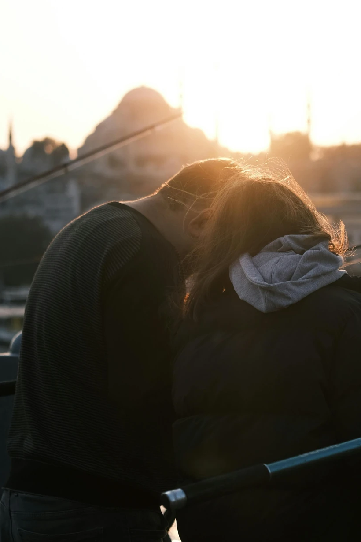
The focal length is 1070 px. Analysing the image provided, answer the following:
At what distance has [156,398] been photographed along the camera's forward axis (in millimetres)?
1739

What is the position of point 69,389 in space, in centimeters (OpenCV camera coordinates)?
(-18, 19, 176)

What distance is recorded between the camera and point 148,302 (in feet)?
5.66

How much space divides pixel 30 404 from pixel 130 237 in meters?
0.33

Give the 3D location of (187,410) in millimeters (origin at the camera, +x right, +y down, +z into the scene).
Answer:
(10, 198, 1525)

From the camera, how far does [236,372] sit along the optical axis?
1.45m

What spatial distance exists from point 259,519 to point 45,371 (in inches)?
20.2

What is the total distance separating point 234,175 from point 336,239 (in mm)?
217

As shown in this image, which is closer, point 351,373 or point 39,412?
point 351,373

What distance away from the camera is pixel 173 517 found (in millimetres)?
1755

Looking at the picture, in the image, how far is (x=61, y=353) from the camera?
69.0 inches

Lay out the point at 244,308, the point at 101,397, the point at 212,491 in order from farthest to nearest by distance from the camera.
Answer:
the point at 101,397, the point at 244,308, the point at 212,491

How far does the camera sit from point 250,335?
147 cm

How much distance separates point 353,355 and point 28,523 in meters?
0.66

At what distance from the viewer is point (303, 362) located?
1415 millimetres

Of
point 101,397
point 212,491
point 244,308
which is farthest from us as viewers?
point 101,397

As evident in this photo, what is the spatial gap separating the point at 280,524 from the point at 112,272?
509mm

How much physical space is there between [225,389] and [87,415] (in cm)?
37

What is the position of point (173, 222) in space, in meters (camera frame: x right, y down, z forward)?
(-0.01, -0.08, 1.79)

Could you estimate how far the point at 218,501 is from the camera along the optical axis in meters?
1.46

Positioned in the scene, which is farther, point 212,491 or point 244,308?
point 244,308

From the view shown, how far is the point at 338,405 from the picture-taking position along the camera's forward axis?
1420 mm
